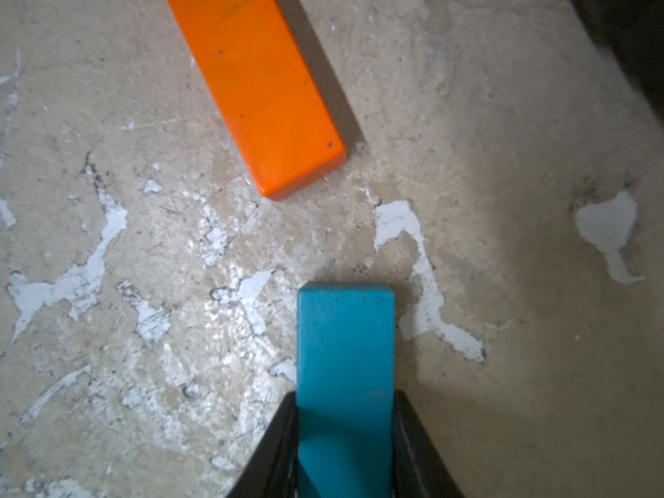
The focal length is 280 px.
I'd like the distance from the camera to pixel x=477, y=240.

Around 9.5cm.

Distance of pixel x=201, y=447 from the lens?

Around 10.4cm.

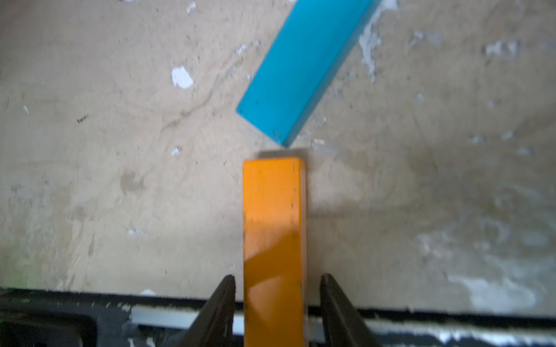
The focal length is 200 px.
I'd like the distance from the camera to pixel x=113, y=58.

Around 14.1cm.

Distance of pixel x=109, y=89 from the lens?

Around 14.2cm.

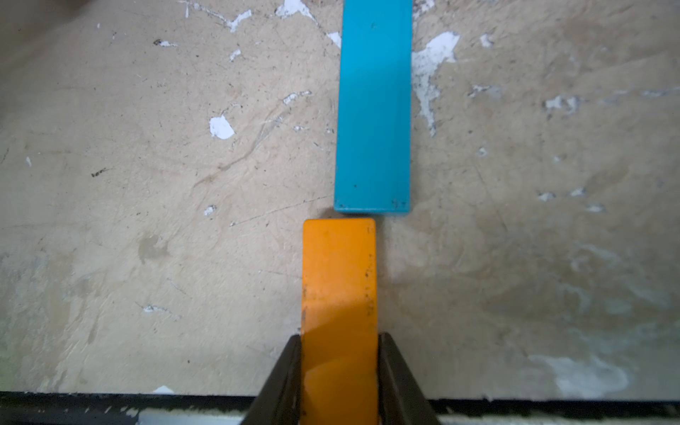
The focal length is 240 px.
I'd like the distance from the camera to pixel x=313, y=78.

Around 12.0cm.

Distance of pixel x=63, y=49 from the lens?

Around 17.6cm.

